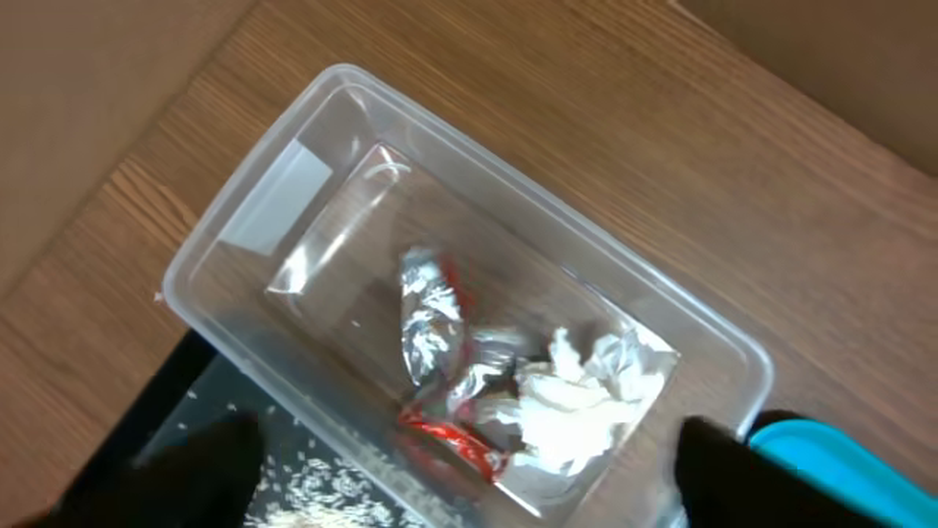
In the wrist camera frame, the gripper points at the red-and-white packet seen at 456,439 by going down.
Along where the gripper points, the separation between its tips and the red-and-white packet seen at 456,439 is 7 in.
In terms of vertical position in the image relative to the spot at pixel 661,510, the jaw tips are further up.
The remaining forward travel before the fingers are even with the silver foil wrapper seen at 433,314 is 9 in.
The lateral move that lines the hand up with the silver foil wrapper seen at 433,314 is 1 in left.
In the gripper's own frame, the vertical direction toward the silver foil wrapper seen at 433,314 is down.
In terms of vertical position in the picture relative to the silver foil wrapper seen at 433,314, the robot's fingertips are further down.
